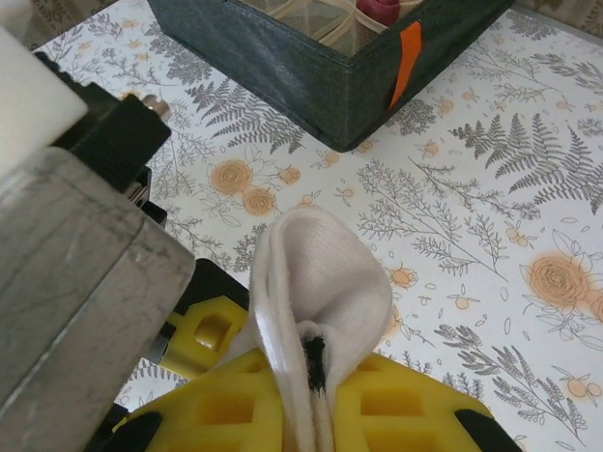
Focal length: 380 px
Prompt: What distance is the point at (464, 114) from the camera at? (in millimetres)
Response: ~374 millimetres

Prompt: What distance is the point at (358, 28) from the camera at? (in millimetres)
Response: ~333 millimetres

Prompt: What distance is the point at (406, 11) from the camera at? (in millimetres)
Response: ~314 millimetres

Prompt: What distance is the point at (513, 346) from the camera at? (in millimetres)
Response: ~272 millimetres

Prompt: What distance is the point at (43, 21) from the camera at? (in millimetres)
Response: ~543 millimetres

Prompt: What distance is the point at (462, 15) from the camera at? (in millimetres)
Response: ~355 millimetres

